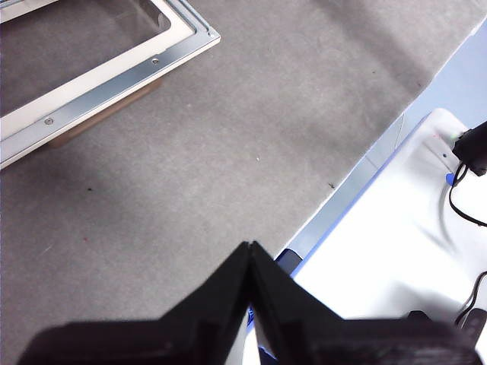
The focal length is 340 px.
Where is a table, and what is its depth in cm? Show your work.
Position in the image: (229, 152)
Endpoints: (158, 87), (292, 234)
Span in pixels = sqrt((292 - 158)^2 + (234 - 87)^2) = 199 px
Physical span: about 22.9 cm
Depth = focal length * physical span / span in pixels = 340 * 22.9 / 199 = 39.1 cm
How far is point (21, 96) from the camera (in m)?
0.354
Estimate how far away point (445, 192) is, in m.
0.469
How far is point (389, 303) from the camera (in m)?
0.392
